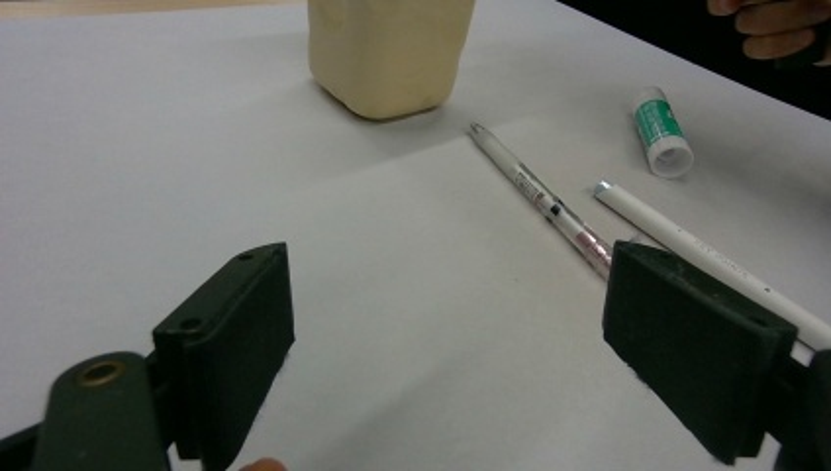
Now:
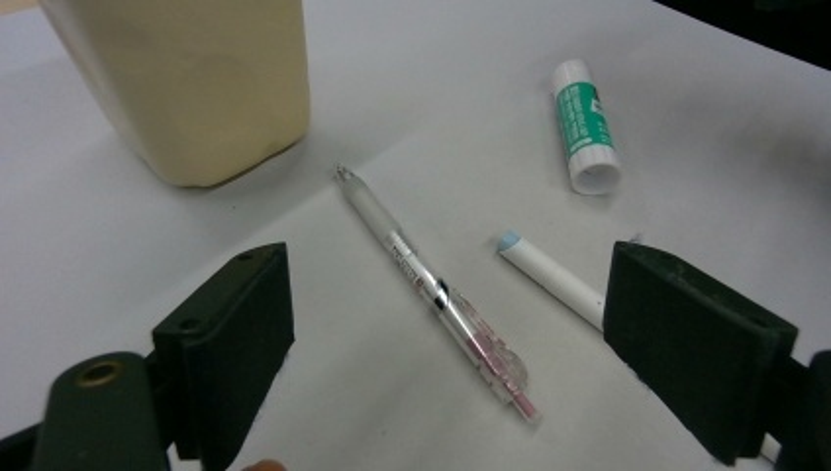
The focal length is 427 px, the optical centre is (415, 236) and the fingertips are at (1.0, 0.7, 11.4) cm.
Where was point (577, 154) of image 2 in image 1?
[656, 143]
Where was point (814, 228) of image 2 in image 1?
out of view
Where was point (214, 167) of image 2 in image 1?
[390, 103]
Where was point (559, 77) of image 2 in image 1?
[640, 97]
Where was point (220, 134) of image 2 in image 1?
[405, 76]
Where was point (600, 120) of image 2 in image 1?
[674, 123]
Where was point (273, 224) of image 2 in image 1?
[423, 152]
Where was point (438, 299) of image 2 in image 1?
[554, 207]
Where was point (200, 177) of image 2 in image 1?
[378, 109]
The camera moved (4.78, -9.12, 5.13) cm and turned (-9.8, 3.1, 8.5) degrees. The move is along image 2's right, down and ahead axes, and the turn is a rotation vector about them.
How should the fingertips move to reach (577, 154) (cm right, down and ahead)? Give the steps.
Same point in image 1: (656, 143)
Lens distortion: small
With the camera's turn undone = (656, 143) rotated by (9.8, -3.1, -8.5) degrees = (618, 32)
Disparity in y = 32 - 154 = -122 px
Pixels from centre = 32 - 236 = -204 px
Depth = (focal length × move down - pixels from centre × move ahead) / disparity = (427 × (-9.12) - (-204) × 5.13) / (-122) = (-3894.24 - (-1046.52)) / (-122) = -2847.72 / (-122) = 23.3 cm
Right of the camera = (x - centre x) × depth / focal length = (577 - 415) × 23.3 / 427 = 8.8 cm
Down from the camera = (y - centre y) × depth / focal length = (154 - 236) × 23.3 / 427 = -4.5 cm
Offset = (right, down, depth) - fingertips = (8.8, -4.5, 23.3) - (1.0, 0.7, 11.4) = (7.8, -5.2, 11.9) cm
Would the fingertips close on that exact spot? no
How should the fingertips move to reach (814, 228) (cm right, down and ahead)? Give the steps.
Same point in image 1: out of view, so can't triangulate
Depth by eye ≈ 24.1 cm
Right of the camera ≈ 22.8 cm
Down from the camera ≈ -0.4 cm
Offset = (right, down, depth) - fingertips = (22.8, -0.4, 24.1) - (1.0, 0.7, 11.4) = (21.8, -1.1, 12.7) cm
Would the fingertips close on that exact spot? no
